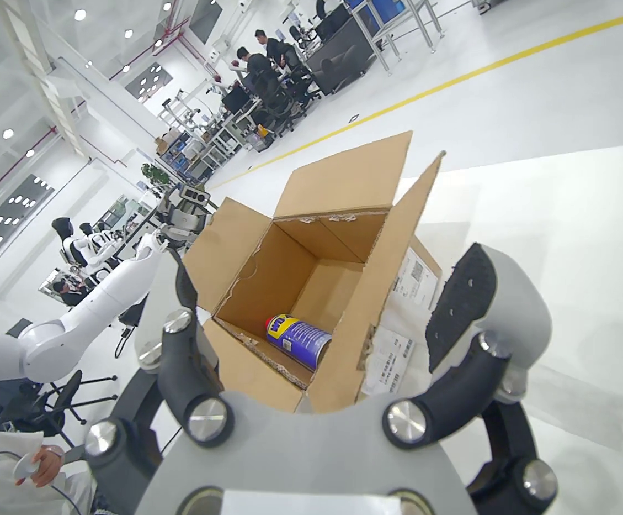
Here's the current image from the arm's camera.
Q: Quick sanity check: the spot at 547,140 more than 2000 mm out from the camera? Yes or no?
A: no
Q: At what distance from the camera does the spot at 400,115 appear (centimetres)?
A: 223.9
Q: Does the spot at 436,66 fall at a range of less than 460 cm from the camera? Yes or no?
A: yes
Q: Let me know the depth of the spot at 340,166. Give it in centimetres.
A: 43.8
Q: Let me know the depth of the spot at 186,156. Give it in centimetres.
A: 557.6
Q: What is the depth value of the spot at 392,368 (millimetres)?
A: 365
